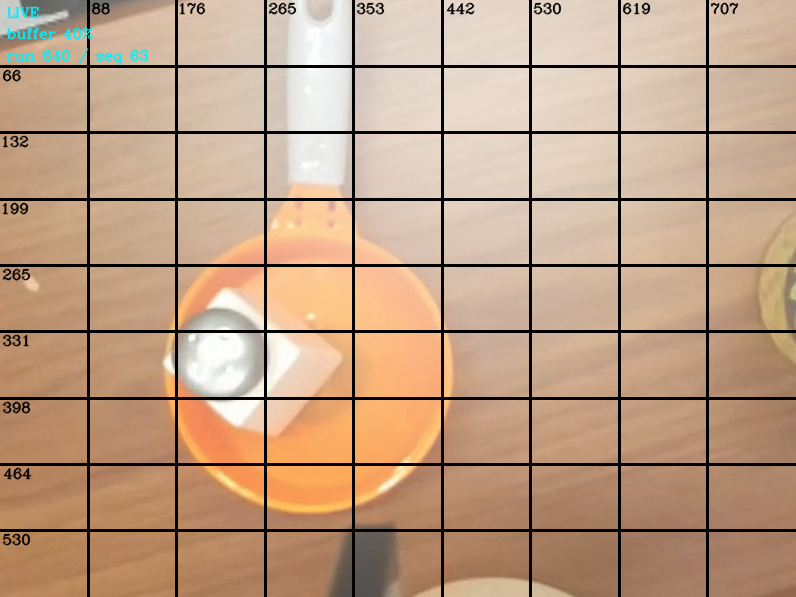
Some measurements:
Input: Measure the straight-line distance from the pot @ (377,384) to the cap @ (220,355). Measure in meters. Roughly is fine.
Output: 0.08
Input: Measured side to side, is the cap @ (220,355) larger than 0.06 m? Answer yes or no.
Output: No.
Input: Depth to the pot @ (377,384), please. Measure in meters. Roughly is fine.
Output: 0.37
